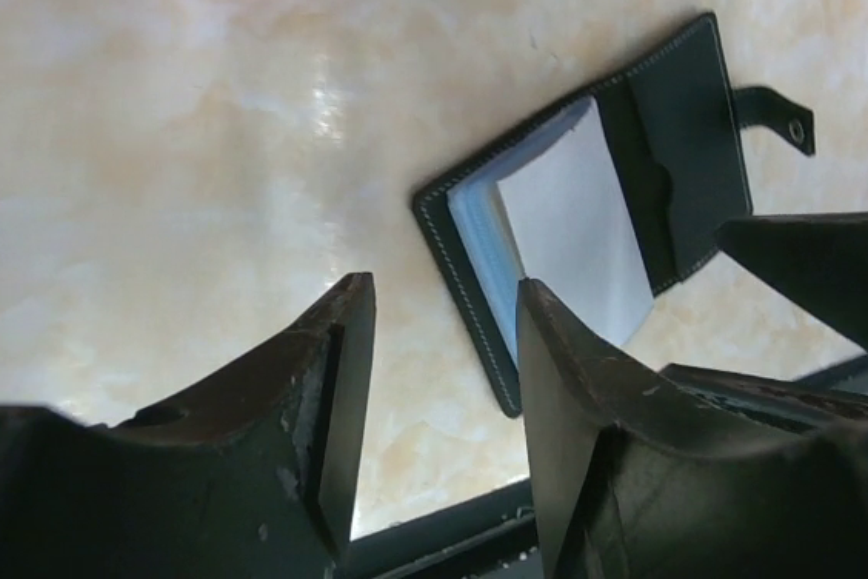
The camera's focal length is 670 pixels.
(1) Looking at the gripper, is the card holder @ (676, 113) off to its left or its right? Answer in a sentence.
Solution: In the photo, the card holder is found to the right of the gripper.
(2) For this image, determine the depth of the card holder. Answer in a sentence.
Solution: The card holder lies at roughly 26.9 centimeters from the camera.
